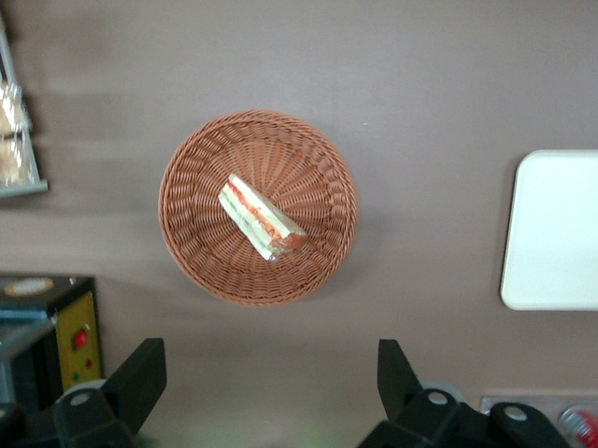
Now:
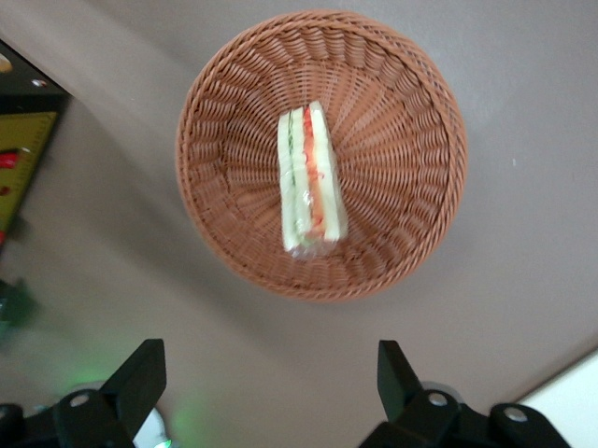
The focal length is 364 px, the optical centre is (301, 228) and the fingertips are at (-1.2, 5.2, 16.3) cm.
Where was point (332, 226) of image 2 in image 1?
[282, 228]
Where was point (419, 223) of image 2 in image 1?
[340, 221]
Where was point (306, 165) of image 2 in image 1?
[247, 209]
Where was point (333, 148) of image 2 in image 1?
[260, 192]
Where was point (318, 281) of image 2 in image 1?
[300, 281]
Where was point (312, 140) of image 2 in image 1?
[242, 195]
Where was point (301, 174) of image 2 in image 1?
[248, 215]
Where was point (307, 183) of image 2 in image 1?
[254, 217]
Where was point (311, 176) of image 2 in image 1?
[254, 213]
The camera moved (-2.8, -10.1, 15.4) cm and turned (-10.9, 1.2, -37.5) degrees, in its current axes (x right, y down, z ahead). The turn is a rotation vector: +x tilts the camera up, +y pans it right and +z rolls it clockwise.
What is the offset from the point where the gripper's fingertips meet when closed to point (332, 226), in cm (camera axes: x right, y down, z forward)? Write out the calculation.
In image 1: (282, 228)
Lens distortion: small
Without the rotation = (282, 228) rotated by (10.9, -1.2, 37.5) degrees = (301, 148)
Shift in y = 148 - 226 = -78 px
Pixels from centre = 148 - 228 = -80 px
Depth = (focal length * move down - pixels from centre * move ahead) / shift = (364 * (-10.1) - (-80) * 15.4) / (-78) = (-3676.4 - (-1232)) / (-78) = -2444.4 / (-78) = 31.3 cm
Right of the camera = (x - centre x) * depth / focal length = (332 - 301) * 31.3 / 364 = 2.7 cm
Down from the camera = (y - centre y) * depth / focal length = (226 - 228) * 31.3 / 364 = -0.2 cm
From the fingertips = (right, down, depth) - fingertips = (2.7, -0.2, 31.3) - (-1.2, 5.2, 16.3) = (3.9, -5.4, 15.0) cm
Is that point where the fingertips would close? no
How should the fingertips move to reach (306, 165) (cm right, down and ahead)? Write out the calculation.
In image 1: (247, 209)
Lens distortion: small
Without the rotation = (247, 209) rotated by (10.9, -1.2, 37.5) degrees = (284, 110)
Shift in y = 110 - 165 = -55 px
Pixels from centre = 110 - 228 = -118 px
Depth = (focal length * move down - pixels from centre * move ahead) / shift = (364 * (-10.1) - (-118) * 15.4) / (-55) = (-3676.4 - (-1817.2)) / (-55) = -1859.2 / (-55) = 33.8 cm
Right of the camera = (x - centre x) * depth / focal length = (306 - 301) * 33.8 / 364 = 0.5 cm
Down from the camera = (y - centre y) * depth / focal length = (165 - 228) * 33.8 / 364 = -5.8 cm
From the fingertips = (right, down, depth) - fingertips = (0.5, -5.8, 33.8) - (-1.2, 5.2, 16.3) = (1.7, -11.0, 17.5) cm
Is that point where the fingertips would close? no
